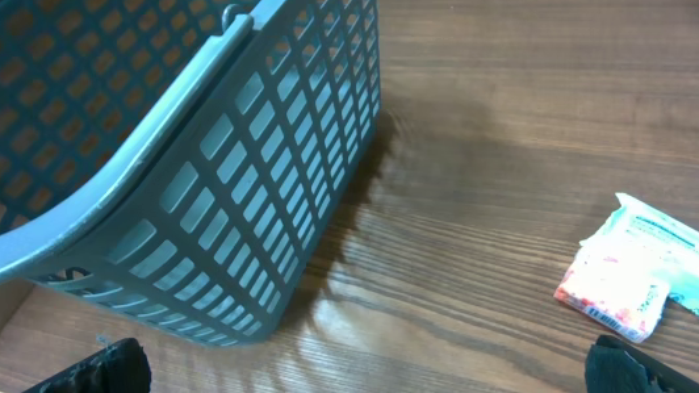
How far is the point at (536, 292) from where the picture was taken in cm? 38.8 cm
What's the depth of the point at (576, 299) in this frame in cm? 35.7 cm
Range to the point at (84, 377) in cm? 7.5 cm
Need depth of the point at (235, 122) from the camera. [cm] 25.1 cm
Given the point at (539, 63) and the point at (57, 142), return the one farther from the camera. the point at (539, 63)
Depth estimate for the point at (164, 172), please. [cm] 20.6 cm
